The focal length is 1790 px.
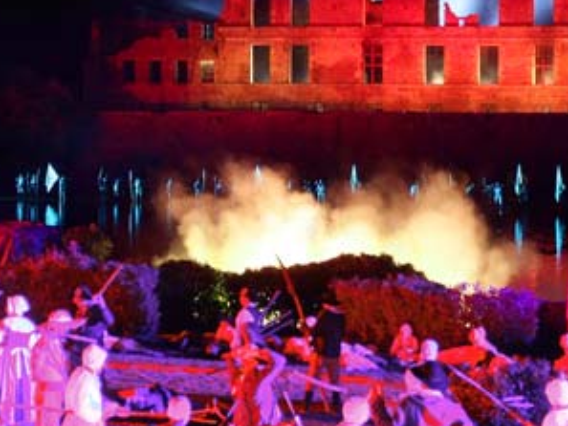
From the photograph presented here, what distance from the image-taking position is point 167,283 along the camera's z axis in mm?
26440

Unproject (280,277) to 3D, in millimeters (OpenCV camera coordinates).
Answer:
(-61, 946, 26153)

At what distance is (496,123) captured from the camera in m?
74.2

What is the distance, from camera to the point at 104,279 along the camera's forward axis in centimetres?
2371

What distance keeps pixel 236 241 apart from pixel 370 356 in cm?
1697

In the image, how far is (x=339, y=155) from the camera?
249 feet

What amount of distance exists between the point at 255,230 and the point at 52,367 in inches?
909

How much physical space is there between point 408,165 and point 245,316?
58405 millimetres

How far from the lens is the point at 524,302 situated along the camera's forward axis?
24.2 m

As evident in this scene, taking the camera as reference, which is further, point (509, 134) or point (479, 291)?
point (509, 134)

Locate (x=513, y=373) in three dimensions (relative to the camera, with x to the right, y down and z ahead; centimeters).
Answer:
(218, 153, 1735)

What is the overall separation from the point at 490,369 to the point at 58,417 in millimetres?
4527

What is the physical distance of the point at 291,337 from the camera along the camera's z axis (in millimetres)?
21939

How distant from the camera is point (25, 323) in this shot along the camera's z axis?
1591cm

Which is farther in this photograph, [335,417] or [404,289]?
[404,289]

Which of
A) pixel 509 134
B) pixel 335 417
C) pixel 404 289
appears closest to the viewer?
pixel 335 417

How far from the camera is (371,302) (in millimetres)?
24036

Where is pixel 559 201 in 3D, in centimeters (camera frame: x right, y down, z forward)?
(1016, -43, 6730)

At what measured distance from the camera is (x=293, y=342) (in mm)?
19777

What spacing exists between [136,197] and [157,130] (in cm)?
737

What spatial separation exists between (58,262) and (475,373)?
949cm

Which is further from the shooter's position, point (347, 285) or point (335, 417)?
point (347, 285)

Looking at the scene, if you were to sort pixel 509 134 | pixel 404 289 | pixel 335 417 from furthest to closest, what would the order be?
pixel 509 134 → pixel 404 289 → pixel 335 417
